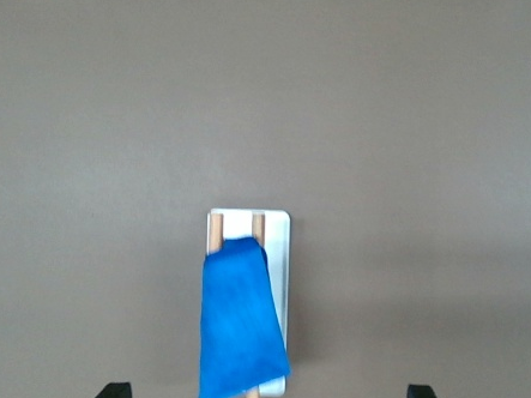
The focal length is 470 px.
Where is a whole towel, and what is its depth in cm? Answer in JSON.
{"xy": [242, 355], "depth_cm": 48.4}
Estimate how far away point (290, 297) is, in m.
0.616
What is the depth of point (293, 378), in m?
0.619
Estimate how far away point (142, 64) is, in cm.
61.0
